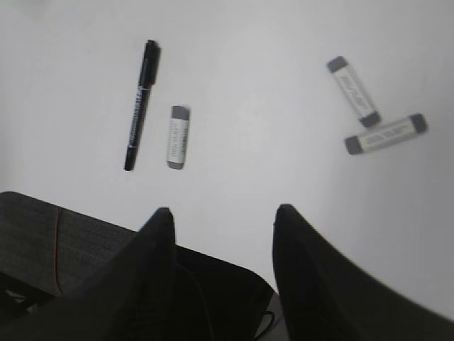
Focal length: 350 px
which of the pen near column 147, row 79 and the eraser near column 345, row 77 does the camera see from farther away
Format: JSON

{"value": "pen"}

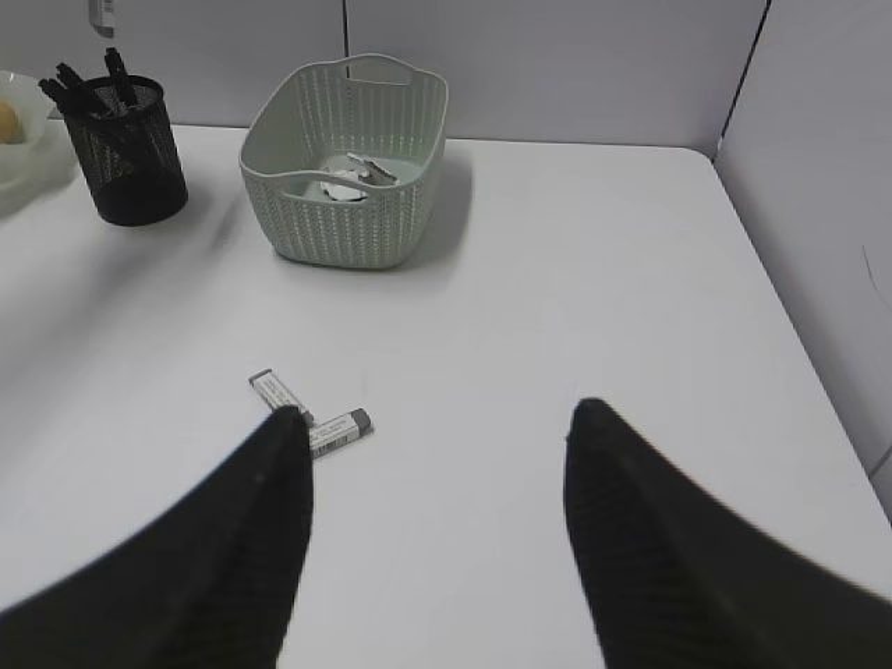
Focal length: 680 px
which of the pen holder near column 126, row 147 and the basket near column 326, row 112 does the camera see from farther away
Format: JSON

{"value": "basket"}

